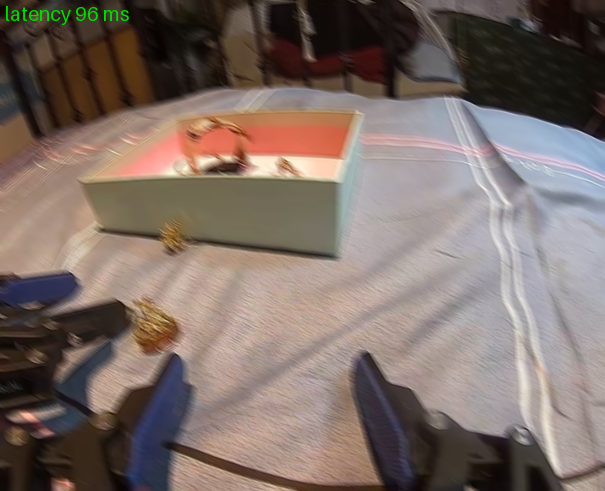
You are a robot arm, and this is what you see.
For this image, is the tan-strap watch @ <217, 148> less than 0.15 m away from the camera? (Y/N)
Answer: N
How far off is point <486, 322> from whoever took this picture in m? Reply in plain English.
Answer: I'd estimate 0.132 m.
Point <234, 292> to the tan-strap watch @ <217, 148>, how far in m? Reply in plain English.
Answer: That's roughly 0.213 m.
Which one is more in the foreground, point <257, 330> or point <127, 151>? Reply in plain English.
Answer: Point <257, 330> is closer to the camera.
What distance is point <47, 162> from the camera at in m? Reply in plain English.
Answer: 0.442 m from the camera.
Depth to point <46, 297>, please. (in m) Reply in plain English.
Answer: The depth is 0.153 m.
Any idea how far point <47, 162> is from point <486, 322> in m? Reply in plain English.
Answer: They're about 0.674 m apart.
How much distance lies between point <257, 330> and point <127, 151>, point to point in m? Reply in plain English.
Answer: Estimated: 0.214 m.
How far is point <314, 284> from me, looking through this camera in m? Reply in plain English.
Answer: I'd say 0.166 m.
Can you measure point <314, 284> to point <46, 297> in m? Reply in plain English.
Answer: Roughly 0.170 m in a straight line.
